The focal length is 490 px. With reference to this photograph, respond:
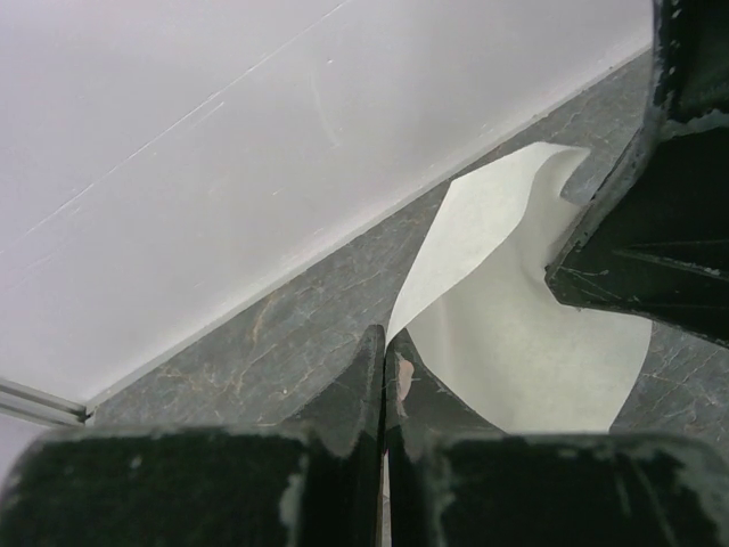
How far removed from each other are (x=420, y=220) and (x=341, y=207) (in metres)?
0.11

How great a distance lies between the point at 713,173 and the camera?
0.09 metres

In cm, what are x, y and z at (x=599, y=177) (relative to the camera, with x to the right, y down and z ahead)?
(25.1, -10.3, 51.0)

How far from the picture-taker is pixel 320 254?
2.164ft

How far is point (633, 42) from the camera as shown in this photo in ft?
1.90

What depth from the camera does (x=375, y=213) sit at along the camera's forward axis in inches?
25.41

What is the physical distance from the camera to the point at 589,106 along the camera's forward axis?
567 millimetres

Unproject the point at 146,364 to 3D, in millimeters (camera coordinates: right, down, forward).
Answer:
(-311, 130, 720)

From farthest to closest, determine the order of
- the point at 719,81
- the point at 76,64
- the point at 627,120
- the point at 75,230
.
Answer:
the point at 75,230
the point at 627,120
the point at 76,64
the point at 719,81

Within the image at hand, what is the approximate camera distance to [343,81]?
532 millimetres

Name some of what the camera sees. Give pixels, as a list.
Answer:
- coffee filter (522, 319)

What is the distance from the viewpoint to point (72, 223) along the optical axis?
1.845 ft

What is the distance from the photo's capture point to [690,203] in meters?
0.09

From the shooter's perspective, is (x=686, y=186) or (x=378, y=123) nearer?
(x=686, y=186)

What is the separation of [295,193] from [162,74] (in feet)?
0.63

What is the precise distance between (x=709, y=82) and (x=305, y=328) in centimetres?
55.5

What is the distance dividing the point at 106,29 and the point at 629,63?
1.843ft

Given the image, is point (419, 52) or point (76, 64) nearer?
point (76, 64)
